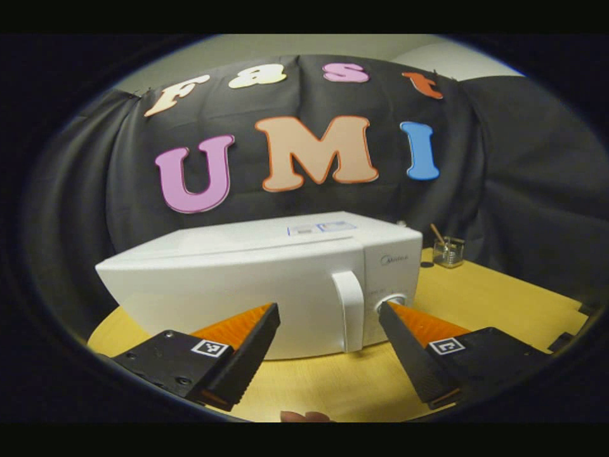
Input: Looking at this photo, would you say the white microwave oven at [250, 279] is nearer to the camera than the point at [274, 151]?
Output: yep
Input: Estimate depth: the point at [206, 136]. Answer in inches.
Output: 21.5 inches from the camera.
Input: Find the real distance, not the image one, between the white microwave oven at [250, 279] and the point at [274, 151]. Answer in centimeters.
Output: They're about 49.9 centimeters apart.
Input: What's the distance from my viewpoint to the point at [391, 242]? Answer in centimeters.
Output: I'd estimate 19.8 centimeters.
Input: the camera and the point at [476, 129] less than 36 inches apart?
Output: yep
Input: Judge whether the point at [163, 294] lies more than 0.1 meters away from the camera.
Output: yep
